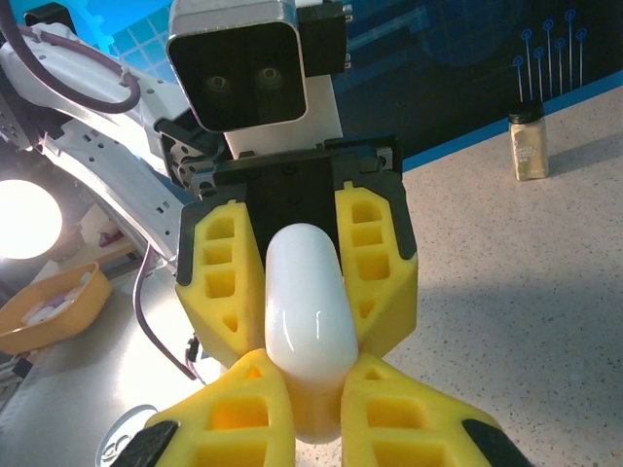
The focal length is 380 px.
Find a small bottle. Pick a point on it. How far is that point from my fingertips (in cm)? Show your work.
Where the fingertips would meet: at (318, 378), depth ≈ 9.3 cm
Small bottle: at (527, 117), depth ≈ 50.4 cm
Forward = object depth − fingertip depth = 50.4 − 9.3 = 41.1 cm
Right of the fingertips ≈ 28.4 cm
Down from the fingertips ≈ -19.5 cm
Total distance = √(forward² + right² + down²) = √(41.1² + 28.4² + (-19.5)²) = 53.6 cm
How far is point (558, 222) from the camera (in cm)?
47.6
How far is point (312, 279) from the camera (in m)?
0.093
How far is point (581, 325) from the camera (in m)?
0.366
